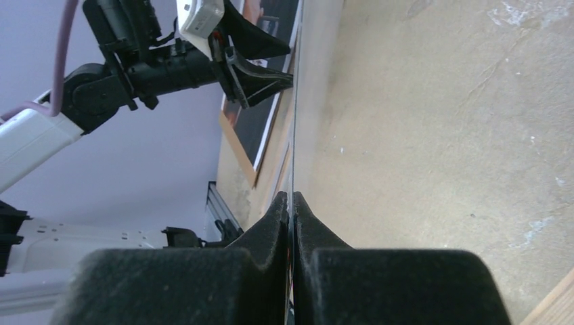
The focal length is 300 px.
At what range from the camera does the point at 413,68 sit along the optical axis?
0.25m

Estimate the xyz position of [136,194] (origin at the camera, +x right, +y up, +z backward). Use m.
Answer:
(-0.394, -0.068, -0.737)

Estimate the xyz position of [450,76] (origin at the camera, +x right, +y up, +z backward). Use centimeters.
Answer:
(11.7, 6.7, -21.7)

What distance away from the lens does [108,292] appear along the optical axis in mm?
31

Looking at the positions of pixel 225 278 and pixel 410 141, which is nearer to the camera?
pixel 225 278

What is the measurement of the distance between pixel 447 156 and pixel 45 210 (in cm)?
81.0

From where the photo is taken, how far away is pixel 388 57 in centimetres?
27.0

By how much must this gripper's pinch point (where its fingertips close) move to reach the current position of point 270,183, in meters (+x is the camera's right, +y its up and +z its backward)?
(-0.034, -0.010, -0.330)

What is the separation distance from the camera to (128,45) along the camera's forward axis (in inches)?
12.86

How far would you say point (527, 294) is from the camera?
0.17m

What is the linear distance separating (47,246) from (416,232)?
1.534 ft

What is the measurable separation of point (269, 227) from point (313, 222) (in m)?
0.02

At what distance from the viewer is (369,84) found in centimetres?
29.1

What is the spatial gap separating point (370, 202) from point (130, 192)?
25.72 inches

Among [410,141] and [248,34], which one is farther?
[248,34]

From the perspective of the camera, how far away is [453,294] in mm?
31

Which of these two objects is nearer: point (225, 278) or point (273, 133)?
point (225, 278)

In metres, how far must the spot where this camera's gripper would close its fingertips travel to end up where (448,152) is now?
0.14

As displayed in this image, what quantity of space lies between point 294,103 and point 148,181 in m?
0.50

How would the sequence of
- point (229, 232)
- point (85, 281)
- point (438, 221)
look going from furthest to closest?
1. point (229, 232)
2. point (438, 221)
3. point (85, 281)

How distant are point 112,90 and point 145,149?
1.354ft

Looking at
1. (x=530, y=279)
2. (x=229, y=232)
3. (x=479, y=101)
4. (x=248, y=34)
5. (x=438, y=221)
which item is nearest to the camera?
(x=530, y=279)

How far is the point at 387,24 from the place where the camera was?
27.2cm

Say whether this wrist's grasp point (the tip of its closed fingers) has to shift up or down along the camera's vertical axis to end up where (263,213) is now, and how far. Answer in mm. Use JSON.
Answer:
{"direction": "down", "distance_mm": 63}

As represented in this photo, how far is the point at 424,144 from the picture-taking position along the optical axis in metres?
0.23

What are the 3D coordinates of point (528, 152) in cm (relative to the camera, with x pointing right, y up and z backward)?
(14.0, 0.9, -17.2)

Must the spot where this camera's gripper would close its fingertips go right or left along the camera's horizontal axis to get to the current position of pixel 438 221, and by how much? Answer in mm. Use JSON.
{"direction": "right", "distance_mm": 112}
